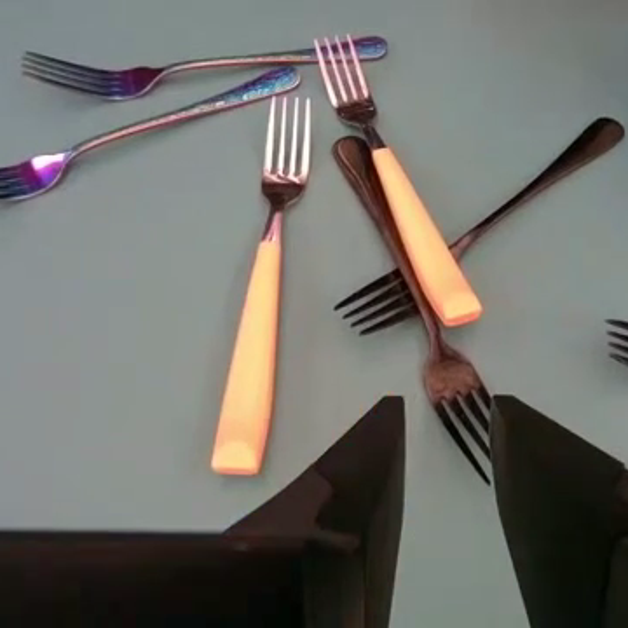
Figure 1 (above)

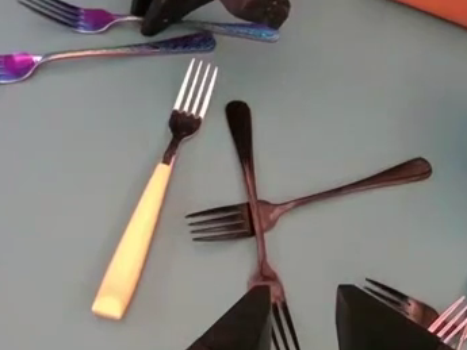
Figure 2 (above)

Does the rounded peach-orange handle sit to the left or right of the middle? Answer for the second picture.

left

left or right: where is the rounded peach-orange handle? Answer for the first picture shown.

right

